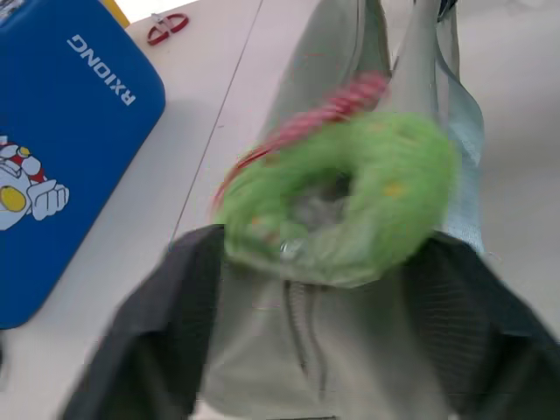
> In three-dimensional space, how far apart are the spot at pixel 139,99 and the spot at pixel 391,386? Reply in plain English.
The distance is about 0.465 metres.
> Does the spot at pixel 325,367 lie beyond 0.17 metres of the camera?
No
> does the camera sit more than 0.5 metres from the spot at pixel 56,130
No
